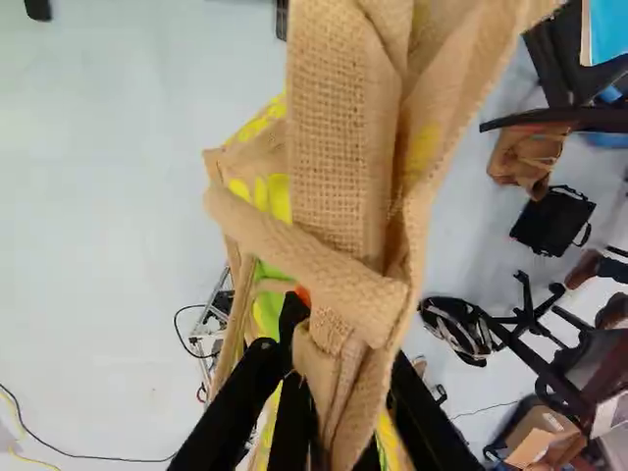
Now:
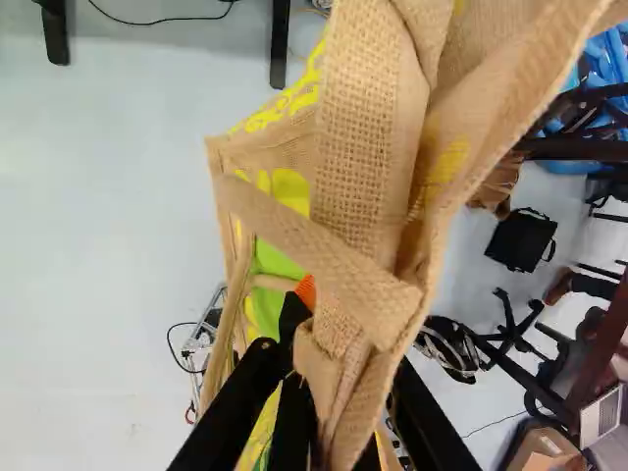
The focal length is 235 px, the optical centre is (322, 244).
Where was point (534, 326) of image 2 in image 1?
[551, 309]
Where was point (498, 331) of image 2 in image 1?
[514, 314]
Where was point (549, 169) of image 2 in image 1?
[593, 142]
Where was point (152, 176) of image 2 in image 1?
[151, 147]
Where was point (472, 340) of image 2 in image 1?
[486, 324]
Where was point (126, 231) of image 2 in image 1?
[128, 207]
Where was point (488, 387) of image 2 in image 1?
[497, 369]
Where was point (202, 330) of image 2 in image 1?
[210, 314]
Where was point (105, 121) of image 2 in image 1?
[96, 85]
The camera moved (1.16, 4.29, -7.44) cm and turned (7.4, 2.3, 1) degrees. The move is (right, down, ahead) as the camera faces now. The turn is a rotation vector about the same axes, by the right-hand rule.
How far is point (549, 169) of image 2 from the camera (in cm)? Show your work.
Same point in image 1: (593, 142)
Lens distortion: too large to triangulate
Depth by eye ≈ 142.1 cm
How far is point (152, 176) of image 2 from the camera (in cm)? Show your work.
Same point in image 1: (151, 147)
Lens distortion: small
With the camera's turn undone = (151, 147) rotated by (-7.4, -2.3, -1) degrees = (143, 182)
Parallax in x = 143 − 152 = -9 px, too small to triangulate
Depth by eye ≈ 104.8 cm
